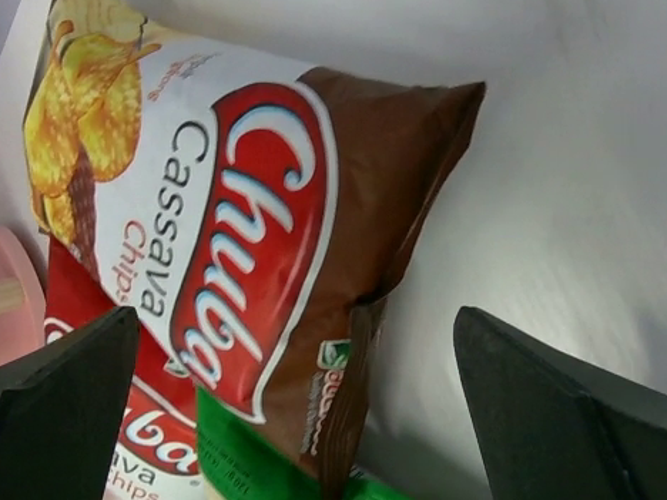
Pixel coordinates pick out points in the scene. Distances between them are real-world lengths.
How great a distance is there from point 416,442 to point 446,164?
5.56 inches

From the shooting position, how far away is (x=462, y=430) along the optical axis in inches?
9.38

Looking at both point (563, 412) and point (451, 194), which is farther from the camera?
point (451, 194)

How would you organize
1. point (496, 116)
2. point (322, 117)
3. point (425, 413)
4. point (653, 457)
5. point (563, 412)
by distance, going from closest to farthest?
1. point (653, 457)
2. point (563, 412)
3. point (322, 117)
4. point (496, 116)
5. point (425, 413)

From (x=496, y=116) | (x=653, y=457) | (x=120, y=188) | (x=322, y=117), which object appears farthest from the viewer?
(x=120, y=188)

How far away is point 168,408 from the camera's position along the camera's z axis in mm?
300

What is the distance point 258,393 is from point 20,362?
0.128m

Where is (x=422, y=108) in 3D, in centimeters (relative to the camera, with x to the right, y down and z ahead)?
(2.6, -4.2, 16.7)

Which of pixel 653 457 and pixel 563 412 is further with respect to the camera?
pixel 563 412

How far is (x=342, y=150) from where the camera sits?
17.5 centimetres

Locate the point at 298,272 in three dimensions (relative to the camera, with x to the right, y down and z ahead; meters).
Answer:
(-0.012, 0.008, 0.191)

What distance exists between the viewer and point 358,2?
0.224m

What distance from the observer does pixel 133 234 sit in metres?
0.230

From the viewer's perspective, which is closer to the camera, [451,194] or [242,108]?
[242,108]

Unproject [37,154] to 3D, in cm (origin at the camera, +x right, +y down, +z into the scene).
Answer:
(-15.1, -4.9, 27.5)

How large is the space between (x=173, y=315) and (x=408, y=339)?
101mm

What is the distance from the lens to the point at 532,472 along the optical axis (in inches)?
4.03

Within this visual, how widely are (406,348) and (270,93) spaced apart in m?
0.125

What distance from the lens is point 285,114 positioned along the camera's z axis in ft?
0.604

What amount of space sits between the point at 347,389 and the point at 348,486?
0.054 metres

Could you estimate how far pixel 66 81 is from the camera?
246 millimetres

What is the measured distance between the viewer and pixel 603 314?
0.189 m

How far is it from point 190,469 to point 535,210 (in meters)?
0.240
